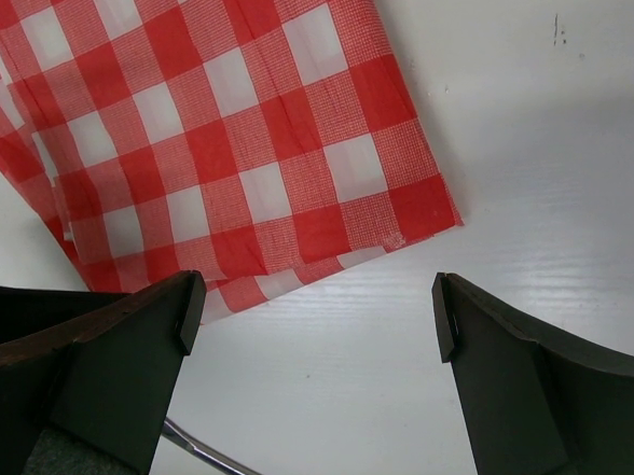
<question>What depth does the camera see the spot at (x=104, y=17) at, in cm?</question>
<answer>24.9 centimeters.</answer>
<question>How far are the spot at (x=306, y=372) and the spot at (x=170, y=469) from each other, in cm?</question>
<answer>18.3 centimeters.</answer>
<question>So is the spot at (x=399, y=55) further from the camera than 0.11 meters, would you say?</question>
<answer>Yes.</answer>
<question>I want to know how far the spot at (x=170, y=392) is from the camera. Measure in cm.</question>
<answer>13.1 centimeters.</answer>
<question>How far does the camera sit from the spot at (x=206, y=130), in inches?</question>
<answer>9.9 inches.</answer>
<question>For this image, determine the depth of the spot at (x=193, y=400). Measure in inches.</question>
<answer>13.6 inches.</answer>
